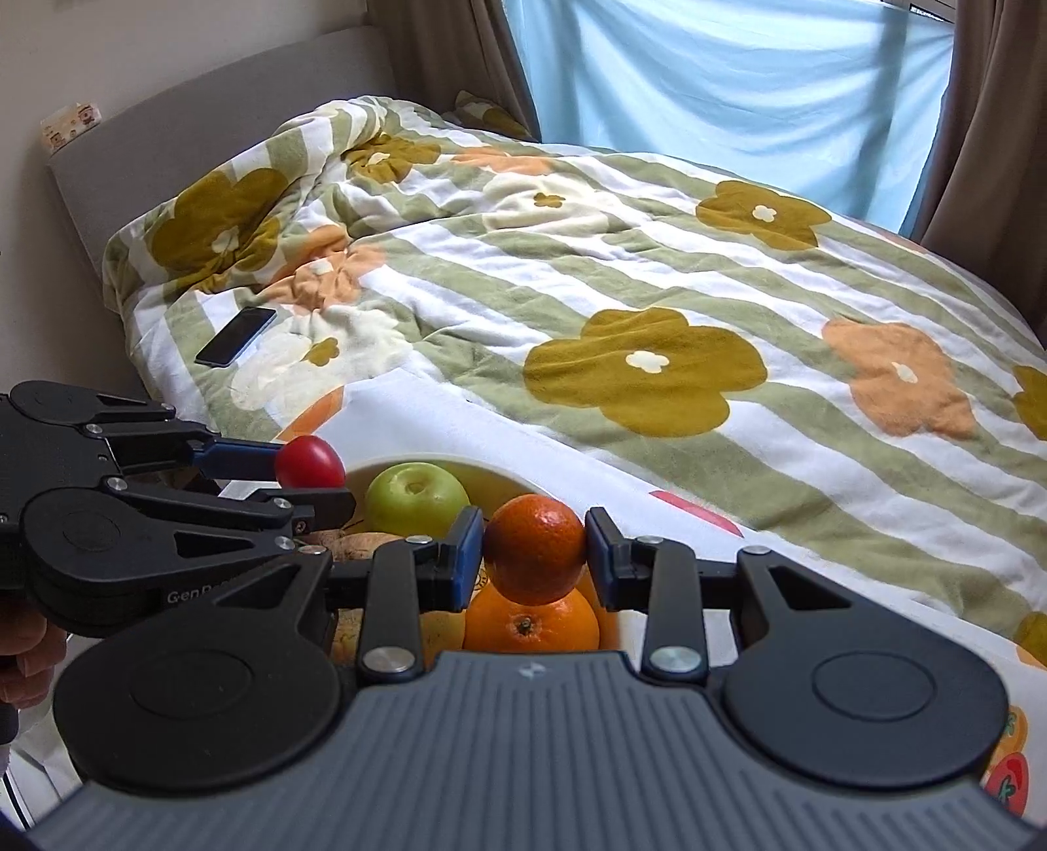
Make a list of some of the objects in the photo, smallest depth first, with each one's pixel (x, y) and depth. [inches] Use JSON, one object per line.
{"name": "brown potato", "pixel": [359, 545], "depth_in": 6.9}
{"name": "green apple", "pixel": [407, 499], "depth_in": 8.4}
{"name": "yellow bowl", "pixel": [487, 488], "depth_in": 9.6}
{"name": "floral striped duvet", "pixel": [819, 380], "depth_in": 22.4}
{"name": "black smartphone", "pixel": [231, 340], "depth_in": 26.7}
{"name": "gray headboard", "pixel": [373, 57], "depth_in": 47.0}
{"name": "brown curtain", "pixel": [439, 50], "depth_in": 50.4}

